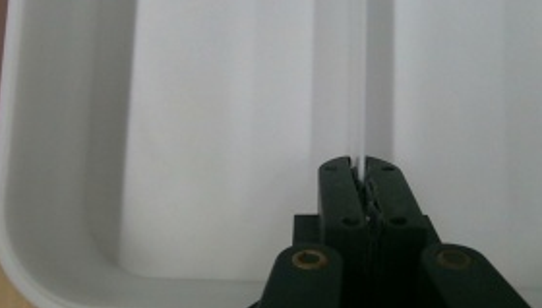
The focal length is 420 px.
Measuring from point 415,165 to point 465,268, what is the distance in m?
0.110

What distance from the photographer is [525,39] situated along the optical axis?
17.5 cm

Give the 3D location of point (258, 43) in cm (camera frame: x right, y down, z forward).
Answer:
(-0.5, -4.9, 19.0)

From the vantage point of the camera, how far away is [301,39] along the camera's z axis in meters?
0.187

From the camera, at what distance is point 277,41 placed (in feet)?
0.620

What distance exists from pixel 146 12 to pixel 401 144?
0.129 m

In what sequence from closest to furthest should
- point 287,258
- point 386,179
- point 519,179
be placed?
point 287,258 → point 386,179 → point 519,179

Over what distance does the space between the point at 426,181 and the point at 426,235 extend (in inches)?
3.98

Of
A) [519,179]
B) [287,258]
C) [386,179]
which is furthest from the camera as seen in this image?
[519,179]

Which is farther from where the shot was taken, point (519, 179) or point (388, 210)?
point (519, 179)

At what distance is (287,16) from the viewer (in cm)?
19.0

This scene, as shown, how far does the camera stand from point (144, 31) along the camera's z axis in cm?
19.7

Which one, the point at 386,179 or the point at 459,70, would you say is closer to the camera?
the point at 386,179

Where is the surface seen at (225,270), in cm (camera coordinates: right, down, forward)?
(-1.9, 4.9, 17.6)

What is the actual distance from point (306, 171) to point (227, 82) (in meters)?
0.053

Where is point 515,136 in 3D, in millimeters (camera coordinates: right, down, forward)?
(105, -8, 170)

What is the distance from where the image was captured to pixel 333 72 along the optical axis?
0.182 meters

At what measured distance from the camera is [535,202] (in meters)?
0.165

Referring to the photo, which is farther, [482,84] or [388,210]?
[482,84]

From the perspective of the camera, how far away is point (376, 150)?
17.4 centimetres

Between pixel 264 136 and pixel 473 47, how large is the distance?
0.099 m

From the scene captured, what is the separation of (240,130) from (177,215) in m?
0.045

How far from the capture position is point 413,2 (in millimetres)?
183
